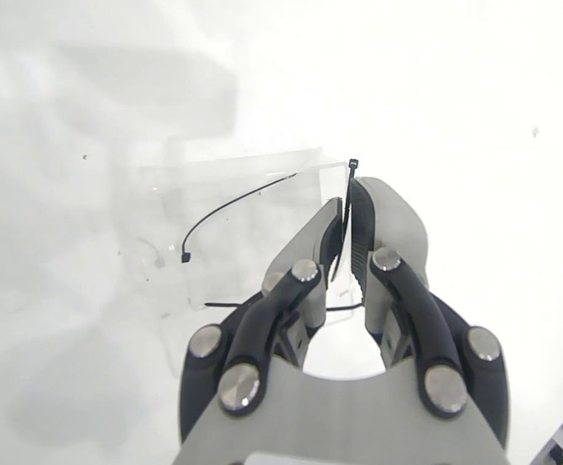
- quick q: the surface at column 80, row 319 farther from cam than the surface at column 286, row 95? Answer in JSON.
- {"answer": true}
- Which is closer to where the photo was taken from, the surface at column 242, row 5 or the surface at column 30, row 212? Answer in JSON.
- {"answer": "surface at column 242, row 5"}
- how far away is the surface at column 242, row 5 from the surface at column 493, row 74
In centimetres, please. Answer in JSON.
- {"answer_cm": 18.5}
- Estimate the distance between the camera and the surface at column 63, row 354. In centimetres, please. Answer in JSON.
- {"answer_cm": 19.3}
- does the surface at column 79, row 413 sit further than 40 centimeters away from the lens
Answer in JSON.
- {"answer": false}
